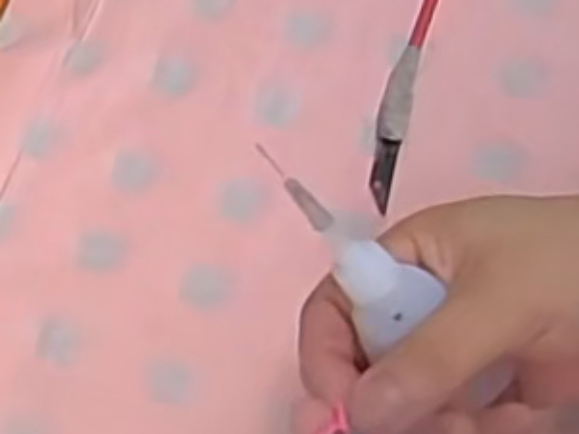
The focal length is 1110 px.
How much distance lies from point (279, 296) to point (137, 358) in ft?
0.196

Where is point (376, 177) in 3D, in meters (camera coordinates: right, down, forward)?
(0.034, -0.016, 0.442)

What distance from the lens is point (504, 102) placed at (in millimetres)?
451

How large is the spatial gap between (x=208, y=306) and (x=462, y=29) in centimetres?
15.5

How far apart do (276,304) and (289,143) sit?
0.068 meters

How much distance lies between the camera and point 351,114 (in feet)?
1.498

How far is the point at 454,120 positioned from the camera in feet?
1.468

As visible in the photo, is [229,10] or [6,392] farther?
[229,10]

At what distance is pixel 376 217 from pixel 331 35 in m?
0.087

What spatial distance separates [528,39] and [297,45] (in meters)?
0.094

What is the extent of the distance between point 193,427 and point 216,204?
9.1cm

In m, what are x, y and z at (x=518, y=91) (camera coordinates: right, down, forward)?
(0.092, -0.051, 0.454)

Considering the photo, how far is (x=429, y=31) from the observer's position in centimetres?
46.2

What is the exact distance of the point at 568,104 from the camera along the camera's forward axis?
450 millimetres

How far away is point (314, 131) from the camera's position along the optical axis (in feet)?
1.492

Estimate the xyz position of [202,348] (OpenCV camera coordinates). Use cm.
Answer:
(-3.3, 5.0, 42.3)

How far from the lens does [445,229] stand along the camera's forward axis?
339mm

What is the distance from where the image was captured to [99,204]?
0.443m

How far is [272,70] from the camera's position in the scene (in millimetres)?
466
